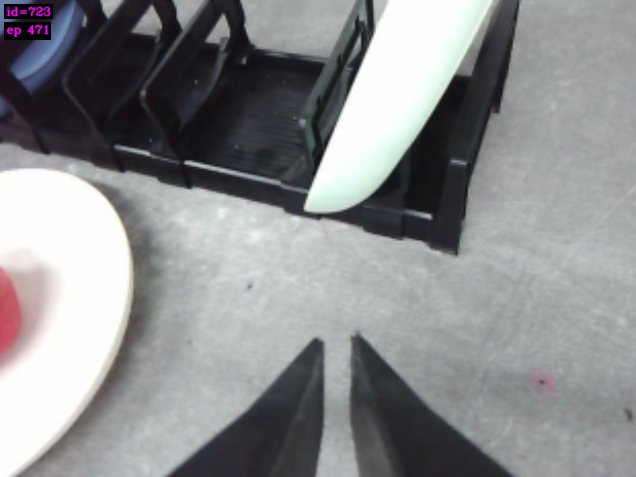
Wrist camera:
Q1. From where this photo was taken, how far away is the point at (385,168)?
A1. approx. 18.0 centimeters

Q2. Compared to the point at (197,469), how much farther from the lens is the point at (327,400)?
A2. approx. 16.6 centimeters

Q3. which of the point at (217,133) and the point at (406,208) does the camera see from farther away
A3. the point at (217,133)

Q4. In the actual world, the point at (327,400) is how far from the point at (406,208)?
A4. approx. 10.7 centimeters

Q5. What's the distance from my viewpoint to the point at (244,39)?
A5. approx. 33.6 centimeters

